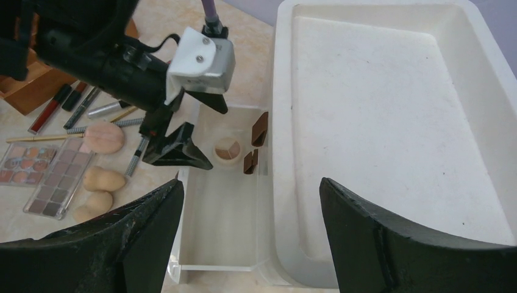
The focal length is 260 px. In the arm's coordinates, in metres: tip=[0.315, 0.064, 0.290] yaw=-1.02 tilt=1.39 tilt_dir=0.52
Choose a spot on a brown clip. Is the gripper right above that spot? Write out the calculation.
Brown clip: pixel (252, 157)
Going straight down, the gripper lands at: (229, 255)
Offset right in the image ≈ 0.016 m
Offset up in the image ≈ 0.093 m
Image right, in the arm's axes = (cos(yaw), sin(yaw)) = (cos(-1.02), sin(-1.02)) = (0.523, -0.852)
Image up, in the arm's axes = (-sin(yaw), cos(yaw)) = (0.852, 0.523)
Move = offset right * image right + offset up * image up = 0.016 * (0.523, -0.852) + 0.093 * (0.852, 0.523) = (0.088, 0.035) m
New position = tip + move = (0.315, 0.064) + (0.088, 0.035) = (0.403, 0.099) m
Length of the move = sqrt(0.088^2 + 0.035^2) = 0.095 m
Lined up (within 0.02 m)? 0.095 >= 0.02, so no
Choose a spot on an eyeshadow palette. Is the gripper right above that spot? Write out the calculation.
Eyeshadow palette: pixel (47, 204)
Going straight down, the gripper lands at: (229, 255)
Offset right in the image ≈ -0.272 m
Offset up in the image ≈ 0.065 m
Image right, in the arm's axes = (cos(yaw), sin(yaw)) = (cos(-1.02), sin(-1.02)) = (0.523, -0.852)
Image up, in the arm's axes = (-sin(yaw), cos(yaw)) = (0.852, 0.523)
Move = offset right * image right + offset up * image up = -0.272 * (0.523, -0.852) + 0.065 * (0.852, 0.523) = (-0.087, 0.266) m
New position = tip + move = (0.315, 0.064) + (-0.087, 0.266) = (0.228, 0.330) m
Length of the move = sqrt((-0.087)^2 + 0.266^2) = 0.280 m
Lined up (within 0.02 m)? 0.280 >= 0.02, so no
